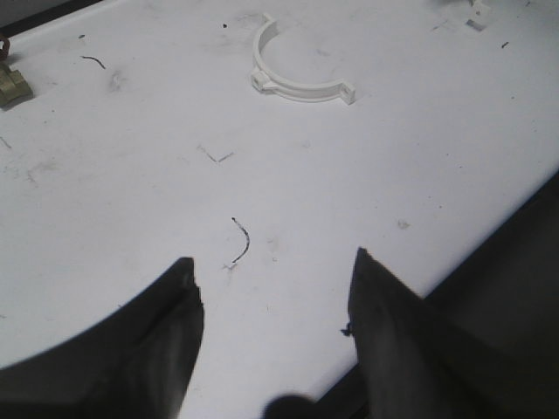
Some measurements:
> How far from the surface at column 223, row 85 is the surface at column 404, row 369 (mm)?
411 millimeters
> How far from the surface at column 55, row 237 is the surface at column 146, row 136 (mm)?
123 millimeters
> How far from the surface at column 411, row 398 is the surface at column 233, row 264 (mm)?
280 millimeters
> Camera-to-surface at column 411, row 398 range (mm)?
81 millimeters
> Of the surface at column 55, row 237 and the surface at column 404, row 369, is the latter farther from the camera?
nope
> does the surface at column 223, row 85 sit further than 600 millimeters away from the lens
nope
